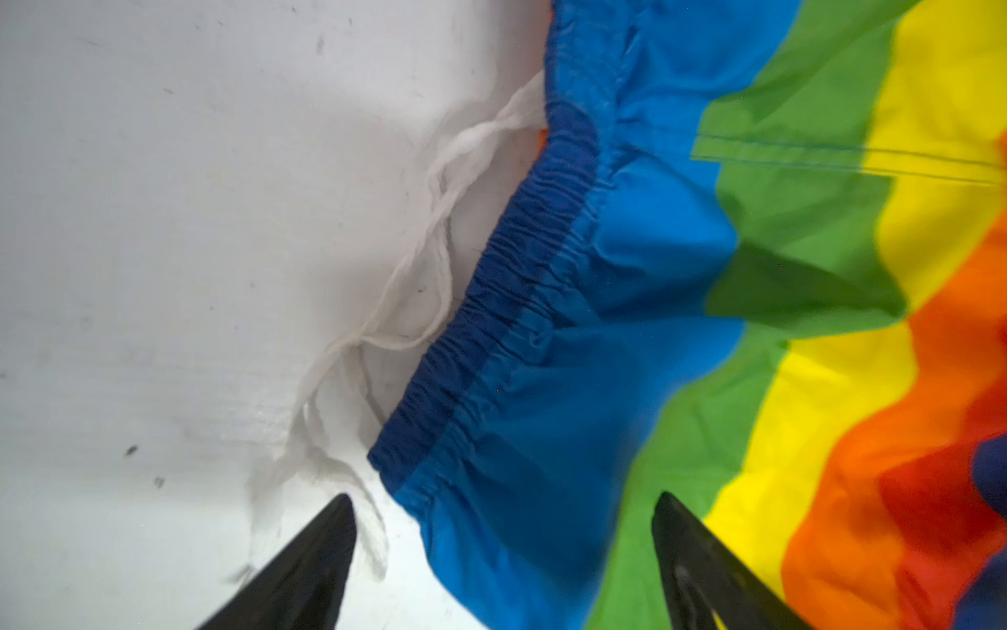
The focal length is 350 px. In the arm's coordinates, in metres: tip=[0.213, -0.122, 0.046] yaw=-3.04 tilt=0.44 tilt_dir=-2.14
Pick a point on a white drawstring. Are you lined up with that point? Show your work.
White drawstring: pixel (477, 143)
Where the gripper would land: (469, 442)
Gap right in the picture ≈ 0.004 m
Gap up in the picture ≈ 0.098 m
Picture right, in the arm's axes = (cos(yaw), sin(yaw)) = (cos(-3.04), sin(-3.04)) = (-0.995, -0.101)
Picture up, in the arm's axes = (-sin(yaw), cos(yaw)) = (0.101, -0.995)
Move = gap right * picture right + gap up * picture up = 0.004 * (-0.995, -0.101) + 0.098 * (0.101, -0.995) = (0.006, -0.098) m
New position = tip + move = (0.213, -0.122) + (0.006, -0.098) = (0.219, -0.220) m
Length of the move = sqrt(0.006^2 + (-0.098)^2) = 0.098 m
Lined up (within 0.02 m)? 0.098 >= 0.02, so no
